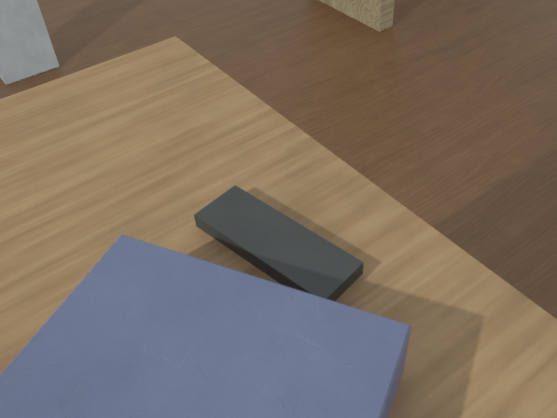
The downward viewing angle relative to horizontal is 44°.
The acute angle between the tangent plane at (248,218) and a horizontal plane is 0°.
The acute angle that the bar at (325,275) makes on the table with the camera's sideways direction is 42°.
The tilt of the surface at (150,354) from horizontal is 0°.
